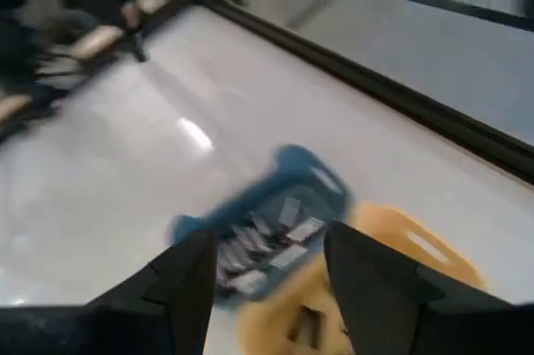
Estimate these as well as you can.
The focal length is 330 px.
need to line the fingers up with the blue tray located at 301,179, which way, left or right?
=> right
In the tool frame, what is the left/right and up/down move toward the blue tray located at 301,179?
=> right: 5.1 cm, down: 5.8 cm
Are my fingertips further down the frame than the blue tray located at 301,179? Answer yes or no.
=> yes
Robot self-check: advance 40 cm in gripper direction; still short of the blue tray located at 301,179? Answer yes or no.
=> no
